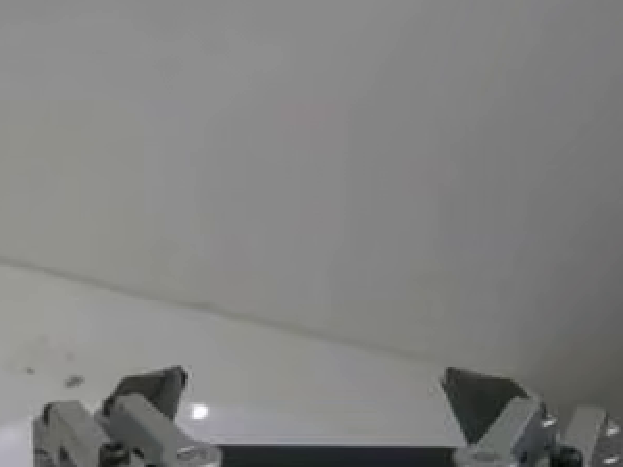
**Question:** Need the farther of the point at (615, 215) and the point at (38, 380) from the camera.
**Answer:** The point at (615, 215) is the farther one.

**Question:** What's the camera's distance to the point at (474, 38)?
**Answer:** Close to 50.1 centimetres.

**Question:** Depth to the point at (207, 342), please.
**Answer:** 52.2 centimetres or so.

